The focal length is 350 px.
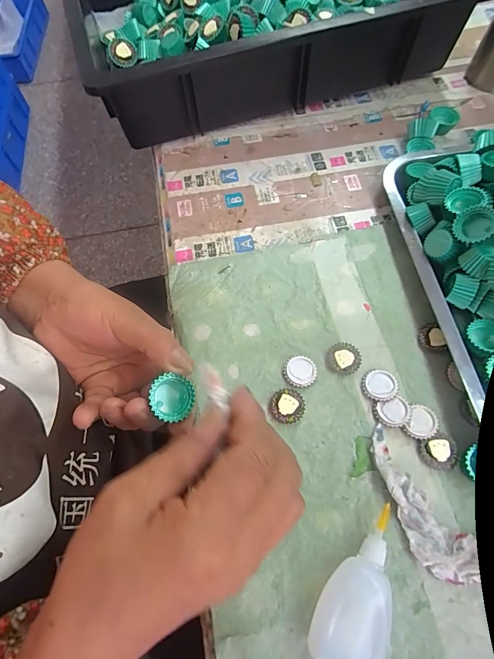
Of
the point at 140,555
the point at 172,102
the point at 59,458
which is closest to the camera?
the point at 140,555

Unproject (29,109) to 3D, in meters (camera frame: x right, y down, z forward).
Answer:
(-0.992, -1.002, 1.591)

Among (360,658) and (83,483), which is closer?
(360,658)

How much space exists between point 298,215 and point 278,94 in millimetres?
149

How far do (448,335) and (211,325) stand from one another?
20.3 cm

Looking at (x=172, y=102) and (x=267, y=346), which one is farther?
(x=172, y=102)

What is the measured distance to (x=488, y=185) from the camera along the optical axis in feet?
1.05

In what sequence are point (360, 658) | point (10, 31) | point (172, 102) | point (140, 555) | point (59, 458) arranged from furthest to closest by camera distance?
point (10, 31) → point (172, 102) → point (59, 458) → point (360, 658) → point (140, 555)

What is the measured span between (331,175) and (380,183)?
0.175 feet

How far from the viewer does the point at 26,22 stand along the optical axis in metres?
1.90

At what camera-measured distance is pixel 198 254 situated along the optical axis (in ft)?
1.16

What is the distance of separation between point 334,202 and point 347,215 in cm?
2.2

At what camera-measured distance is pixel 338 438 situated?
0.927 ft

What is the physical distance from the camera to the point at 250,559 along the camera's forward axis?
15.9cm

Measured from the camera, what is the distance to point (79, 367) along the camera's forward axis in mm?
267

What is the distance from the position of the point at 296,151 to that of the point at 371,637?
1.457 ft

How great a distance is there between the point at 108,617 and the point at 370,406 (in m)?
0.22

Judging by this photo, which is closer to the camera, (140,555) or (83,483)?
(140,555)

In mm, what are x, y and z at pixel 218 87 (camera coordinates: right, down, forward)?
(-29, -249, 358)

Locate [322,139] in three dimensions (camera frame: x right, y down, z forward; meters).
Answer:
(0.091, -0.228, 0.419)

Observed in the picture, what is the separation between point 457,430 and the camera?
28.0 cm

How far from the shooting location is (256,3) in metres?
0.39

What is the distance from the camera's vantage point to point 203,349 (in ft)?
1.03
